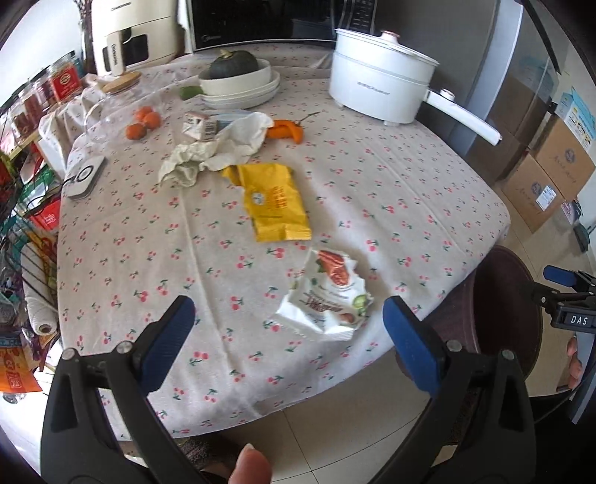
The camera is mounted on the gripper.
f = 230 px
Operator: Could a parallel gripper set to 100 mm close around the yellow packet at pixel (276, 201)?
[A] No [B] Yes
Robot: B
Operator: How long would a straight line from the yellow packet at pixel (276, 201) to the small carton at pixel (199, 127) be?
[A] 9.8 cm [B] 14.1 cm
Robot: B
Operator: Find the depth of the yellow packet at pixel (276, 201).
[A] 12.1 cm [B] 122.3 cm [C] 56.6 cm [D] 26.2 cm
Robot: D
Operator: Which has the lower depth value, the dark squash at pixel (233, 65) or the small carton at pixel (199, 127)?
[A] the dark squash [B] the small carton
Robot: B
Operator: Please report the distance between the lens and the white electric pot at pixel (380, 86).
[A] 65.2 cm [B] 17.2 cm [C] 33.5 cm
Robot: C
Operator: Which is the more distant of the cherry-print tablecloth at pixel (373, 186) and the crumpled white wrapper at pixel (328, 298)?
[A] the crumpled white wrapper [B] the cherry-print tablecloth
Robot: B
